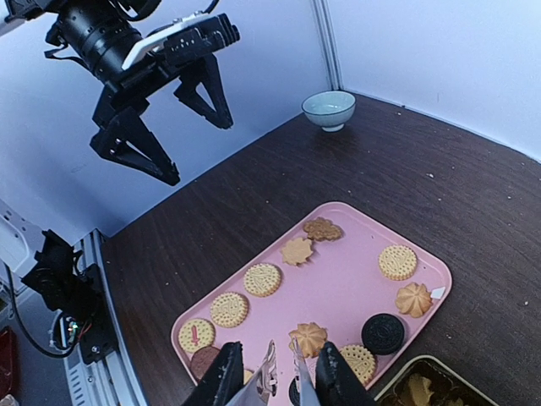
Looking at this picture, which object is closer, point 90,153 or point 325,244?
point 325,244

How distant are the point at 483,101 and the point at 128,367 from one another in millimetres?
746

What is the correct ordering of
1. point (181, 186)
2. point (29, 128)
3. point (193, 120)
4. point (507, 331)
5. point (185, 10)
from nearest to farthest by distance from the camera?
point (507, 331)
point (29, 128)
point (185, 10)
point (193, 120)
point (181, 186)

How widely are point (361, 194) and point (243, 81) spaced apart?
1.235 ft

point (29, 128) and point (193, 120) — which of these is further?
point (193, 120)

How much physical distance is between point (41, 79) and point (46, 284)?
0.360 metres

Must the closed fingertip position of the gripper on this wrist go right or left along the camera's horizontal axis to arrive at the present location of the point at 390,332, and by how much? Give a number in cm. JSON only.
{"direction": "right", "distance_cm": 11.9}

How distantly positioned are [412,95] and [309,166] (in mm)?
316

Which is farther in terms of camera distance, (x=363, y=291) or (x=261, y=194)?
(x=261, y=194)

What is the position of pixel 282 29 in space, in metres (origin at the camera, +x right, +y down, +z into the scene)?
(0.019, -0.407, 0.599)

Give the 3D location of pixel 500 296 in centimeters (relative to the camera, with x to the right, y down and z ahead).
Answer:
(26.7, 11.3, 25.3)

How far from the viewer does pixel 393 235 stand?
0.351m

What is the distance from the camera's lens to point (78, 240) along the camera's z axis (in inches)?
21.29

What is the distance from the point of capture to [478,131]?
1.563ft

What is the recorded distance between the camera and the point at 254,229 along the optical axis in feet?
1.442

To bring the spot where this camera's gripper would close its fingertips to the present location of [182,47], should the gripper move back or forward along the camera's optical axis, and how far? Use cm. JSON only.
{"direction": "forward", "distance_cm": 8.2}

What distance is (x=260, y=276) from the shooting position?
0.359m

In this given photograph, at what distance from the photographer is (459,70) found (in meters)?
0.442

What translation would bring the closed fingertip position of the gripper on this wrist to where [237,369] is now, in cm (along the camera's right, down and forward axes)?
(-1.4, 0.1, -0.8)

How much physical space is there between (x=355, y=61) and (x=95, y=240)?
74.8 cm

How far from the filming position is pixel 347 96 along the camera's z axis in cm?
56.3

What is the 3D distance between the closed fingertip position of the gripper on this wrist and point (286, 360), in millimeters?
222

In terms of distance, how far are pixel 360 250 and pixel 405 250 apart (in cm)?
5.9

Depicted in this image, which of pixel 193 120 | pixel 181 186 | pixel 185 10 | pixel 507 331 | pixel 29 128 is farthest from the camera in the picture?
pixel 181 186

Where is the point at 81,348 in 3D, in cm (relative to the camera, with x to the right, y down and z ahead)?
(-29.6, 22.5, 33.0)

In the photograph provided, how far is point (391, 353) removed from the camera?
0.822ft

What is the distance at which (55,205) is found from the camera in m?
0.481
